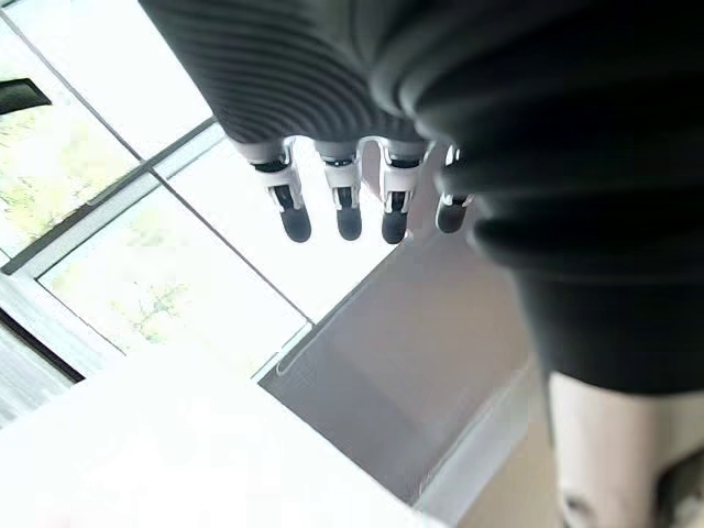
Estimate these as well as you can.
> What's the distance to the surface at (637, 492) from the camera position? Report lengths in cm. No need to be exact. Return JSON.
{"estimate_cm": 7}
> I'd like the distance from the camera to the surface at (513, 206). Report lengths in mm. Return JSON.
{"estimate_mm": 61}
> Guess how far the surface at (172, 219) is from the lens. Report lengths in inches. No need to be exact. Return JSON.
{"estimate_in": 61}
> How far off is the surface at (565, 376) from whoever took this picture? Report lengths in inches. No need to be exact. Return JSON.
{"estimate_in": 3}
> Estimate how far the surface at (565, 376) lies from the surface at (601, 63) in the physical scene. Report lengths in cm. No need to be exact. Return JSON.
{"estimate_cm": 6}
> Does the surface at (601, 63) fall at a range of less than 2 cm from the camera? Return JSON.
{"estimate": false}
